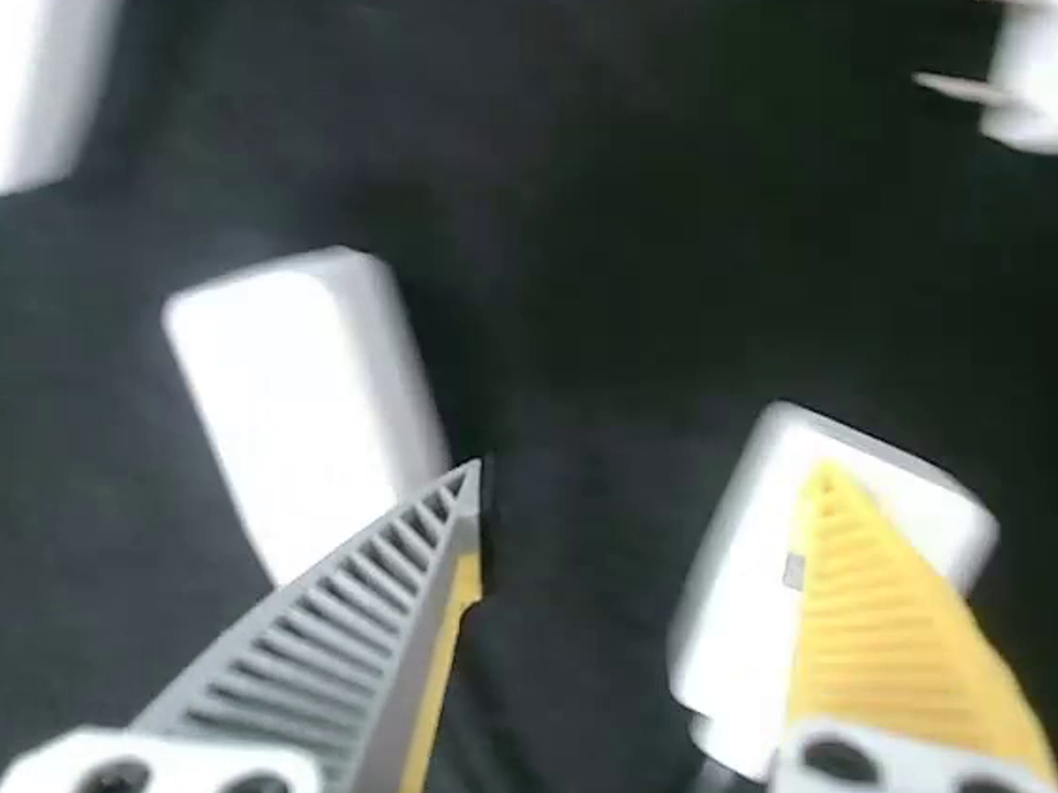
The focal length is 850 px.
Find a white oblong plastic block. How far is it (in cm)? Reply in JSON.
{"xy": [296, 347], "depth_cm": 12.1}
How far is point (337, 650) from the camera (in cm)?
9.1
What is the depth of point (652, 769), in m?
0.161
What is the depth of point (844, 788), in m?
0.071
